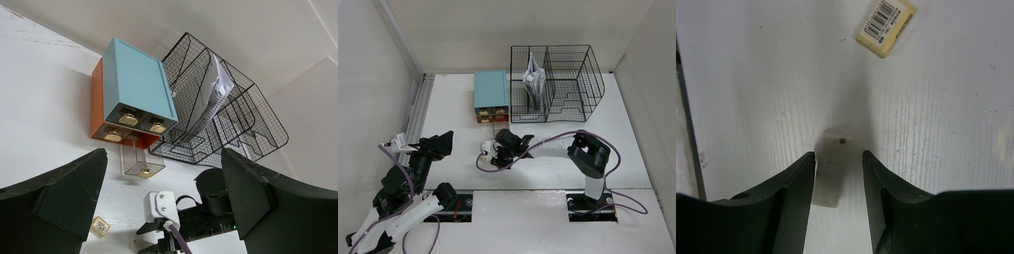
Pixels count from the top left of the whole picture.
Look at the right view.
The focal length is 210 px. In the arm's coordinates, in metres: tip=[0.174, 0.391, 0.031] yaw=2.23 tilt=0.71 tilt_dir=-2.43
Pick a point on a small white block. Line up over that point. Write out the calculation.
Small white block: at (833, 169)
Going straight down, the gripper lands at: (838, 155)
Offset right in the image ≈ -0.003 m
Offset up in the image ≈ -0.009 m
Image right, in the arm's axes = (cos(yaw), sin(yaw)) = (cos(2.23), sin(2.23)) = (-0.612, 0.790)
Image up, in the arm's axes = (-sin(yaw), cos(yaw)) = (-0.790, -0.612)
Move = offset right × image right + offset up × image up = -0.003 × (-0.612, 0.790) + (-0.009) × (-0.790, -0.612) = (0.009, 0.003) m
New position = tip + move = (0.174, 0.391) + (0.009, 0.003) = (0.183, 0.394) m
Distance to move = √(0.009² + 0.003²) = 0.009 m
Already lined up (within 0.02 m)? 0.009 < 0.02, so yes
